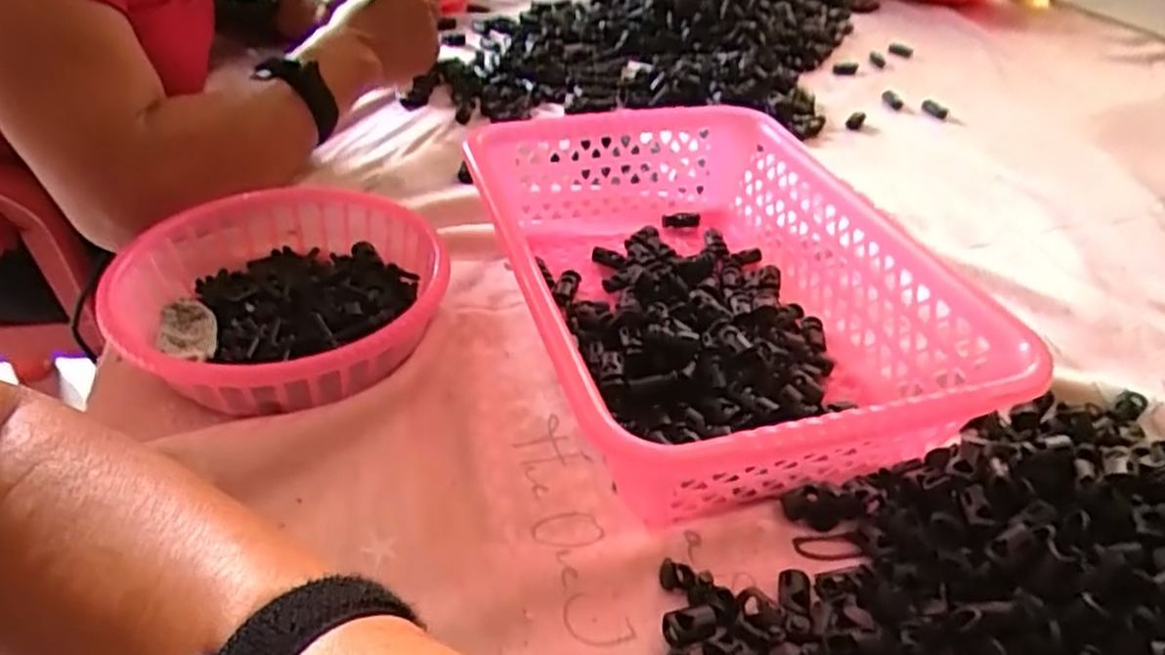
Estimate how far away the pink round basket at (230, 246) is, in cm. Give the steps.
Endpoints: (96, 324), (450, 266)
True size: about 19.5 cm
Size in pixels = sqrt((450 - 96)^2 + (324 - 266)^2) = 359 px
Focal length: about 740 px
Distance = focal length * true size / size in pixels = 740 * 19.5 / 359 = 40.2 cm
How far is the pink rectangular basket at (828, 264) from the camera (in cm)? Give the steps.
Endpoints: (465, 144), (1047, 388)
True size: about 35.3 cm
Size in pixels = sqrt((1047 - 465)^2 + (388 - 144)^2) = 631 px
Distance = focal length * true size / size in pixels = 740 * 35.3 / 631 = 41.4 cm
